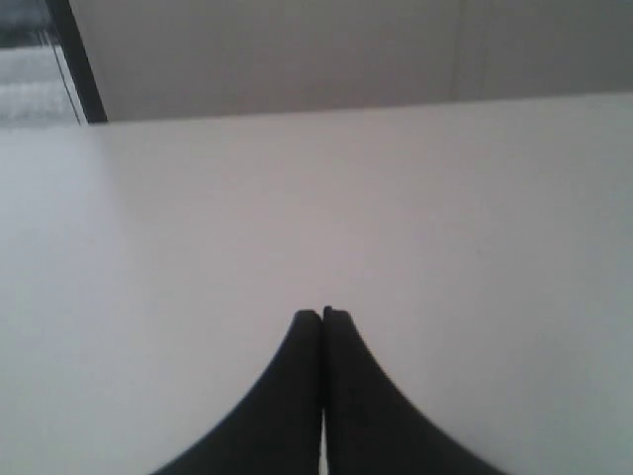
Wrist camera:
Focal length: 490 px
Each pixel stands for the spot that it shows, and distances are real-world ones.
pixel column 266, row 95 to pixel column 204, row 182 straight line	32.3 cm.
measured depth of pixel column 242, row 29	78.5 cm.
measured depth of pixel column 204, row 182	57.0 cm.
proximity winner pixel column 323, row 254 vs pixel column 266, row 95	Pixel column 323, row 254.
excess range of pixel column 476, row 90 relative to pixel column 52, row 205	29.1 cm.
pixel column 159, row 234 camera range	47.9 cm.
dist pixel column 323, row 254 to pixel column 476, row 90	54.1 cm.
